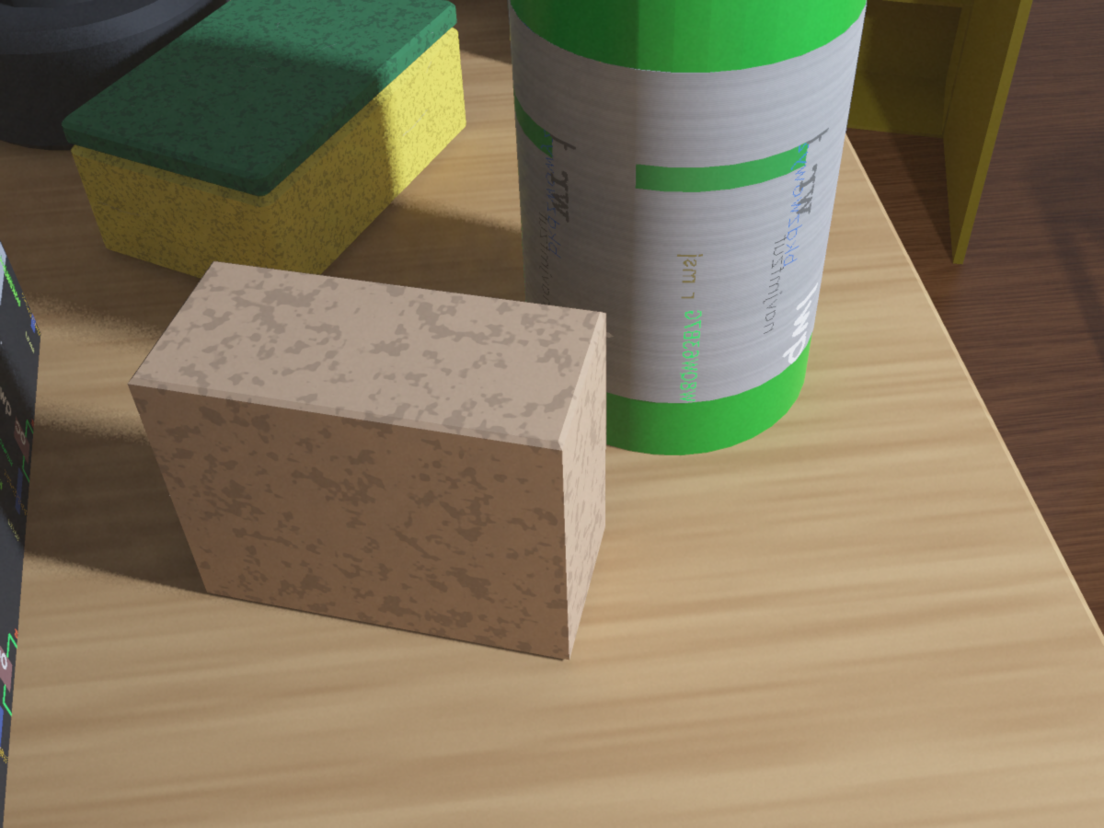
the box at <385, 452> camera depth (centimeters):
18.2
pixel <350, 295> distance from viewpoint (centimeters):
19.7
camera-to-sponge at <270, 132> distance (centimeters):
26.7
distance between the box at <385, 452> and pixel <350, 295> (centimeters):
3.0
